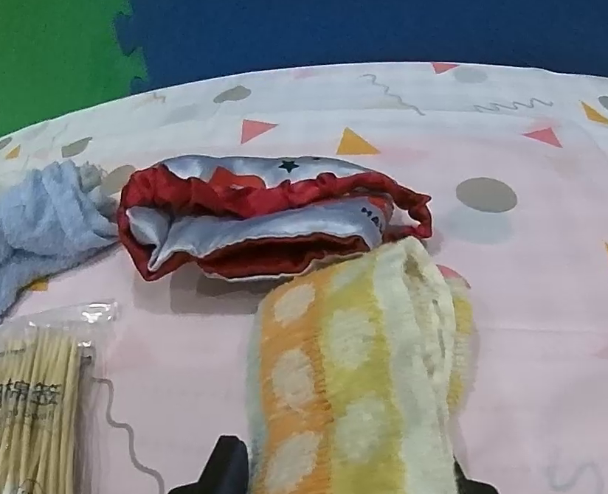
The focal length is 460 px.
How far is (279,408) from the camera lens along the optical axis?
11.0 cm

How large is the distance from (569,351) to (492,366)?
0.030m

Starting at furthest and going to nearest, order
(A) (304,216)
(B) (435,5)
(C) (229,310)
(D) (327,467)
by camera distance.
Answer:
(B) (435,5), (C) (229,310), (A) (304,216), (D) (327,467)

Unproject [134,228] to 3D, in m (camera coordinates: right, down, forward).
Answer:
(-0.061, -0.008, 0.156)

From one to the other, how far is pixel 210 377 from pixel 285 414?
5.0cm

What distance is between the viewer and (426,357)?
0.343 feet

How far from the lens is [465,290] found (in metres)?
0.158

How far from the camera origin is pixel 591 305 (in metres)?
0.148

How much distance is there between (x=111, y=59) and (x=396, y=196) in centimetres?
37.9

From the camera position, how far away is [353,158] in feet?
0.823

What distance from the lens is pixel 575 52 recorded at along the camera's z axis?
334 millimetres

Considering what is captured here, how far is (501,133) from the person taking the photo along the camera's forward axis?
0.260 meters

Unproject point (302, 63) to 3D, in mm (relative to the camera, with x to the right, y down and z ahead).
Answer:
(-3, -169, 391)

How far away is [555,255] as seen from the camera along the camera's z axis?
17.2cm

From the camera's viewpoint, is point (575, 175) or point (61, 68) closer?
point (575, 175)

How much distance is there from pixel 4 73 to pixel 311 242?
0.485 metres

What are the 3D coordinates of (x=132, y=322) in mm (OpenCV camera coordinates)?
(-71, 29, 176)

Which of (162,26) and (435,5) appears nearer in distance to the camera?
(435,5)

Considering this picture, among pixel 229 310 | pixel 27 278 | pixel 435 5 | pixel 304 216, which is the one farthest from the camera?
pixel 435 5

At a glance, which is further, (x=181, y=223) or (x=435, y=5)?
(x=435, y=5)

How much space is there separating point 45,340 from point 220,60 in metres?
0.321

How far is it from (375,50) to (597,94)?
0.639 feet

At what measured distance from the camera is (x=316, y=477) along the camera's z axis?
88 mm
